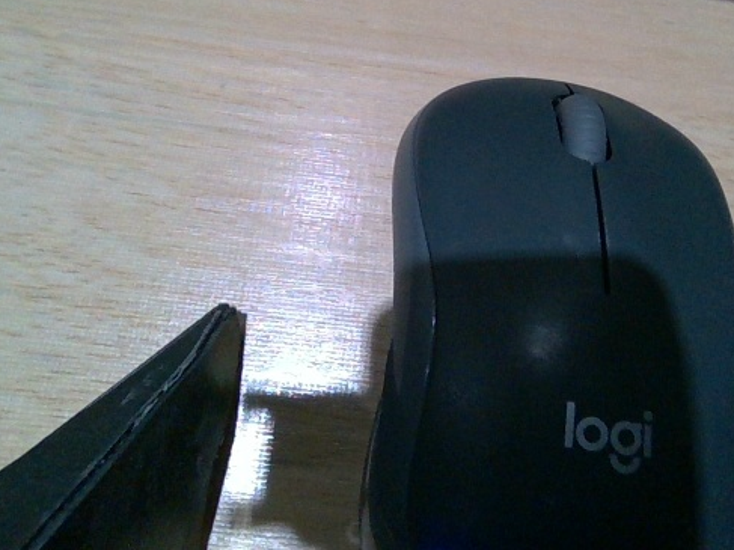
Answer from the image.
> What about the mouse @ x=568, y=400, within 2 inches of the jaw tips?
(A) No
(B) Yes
B
